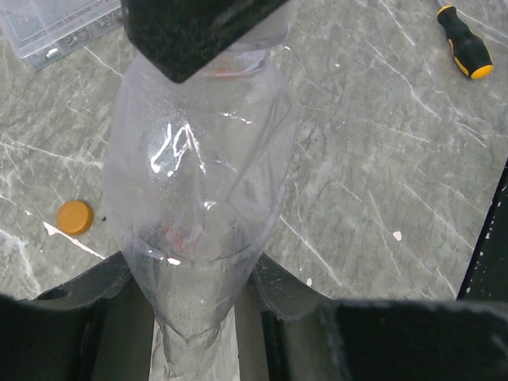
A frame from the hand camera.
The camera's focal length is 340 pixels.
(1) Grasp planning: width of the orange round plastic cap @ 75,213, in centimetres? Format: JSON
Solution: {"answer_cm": 4.2}
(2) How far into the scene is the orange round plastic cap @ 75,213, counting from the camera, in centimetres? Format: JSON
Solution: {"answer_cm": 38.9}
